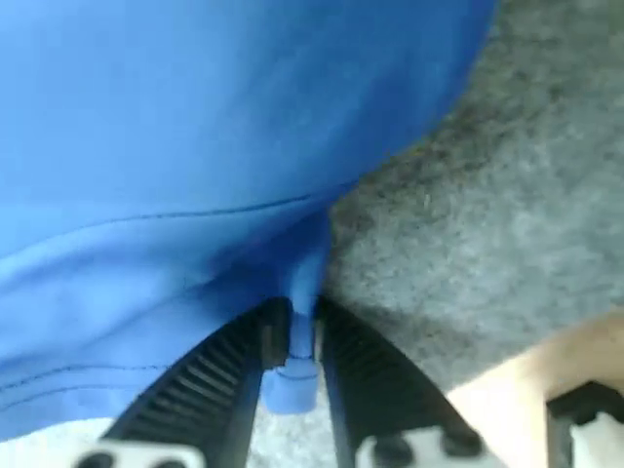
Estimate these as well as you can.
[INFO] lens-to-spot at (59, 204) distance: 12 centimetres
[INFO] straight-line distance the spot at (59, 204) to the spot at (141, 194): 2 centimetres
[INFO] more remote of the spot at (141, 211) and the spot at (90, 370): The spot at (90, 370)
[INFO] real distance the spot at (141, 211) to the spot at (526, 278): 11 centimetres
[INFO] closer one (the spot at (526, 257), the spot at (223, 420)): The spot at (223, 420)
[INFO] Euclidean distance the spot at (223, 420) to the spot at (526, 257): 9 centimetres
